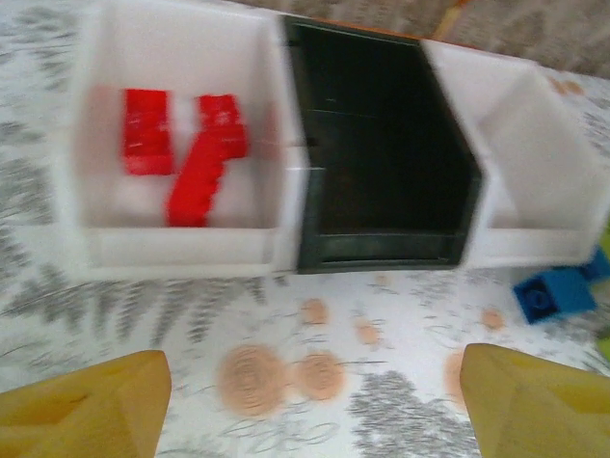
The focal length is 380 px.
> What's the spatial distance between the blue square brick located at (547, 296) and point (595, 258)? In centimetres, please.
Approx. 6.5 cm
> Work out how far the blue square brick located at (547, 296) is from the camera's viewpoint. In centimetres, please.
Approx. 27.1 cm
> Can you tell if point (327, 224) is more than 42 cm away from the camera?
No
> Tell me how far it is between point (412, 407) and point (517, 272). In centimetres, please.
Approx. 15.5 cm
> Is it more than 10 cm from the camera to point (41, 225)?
Yes
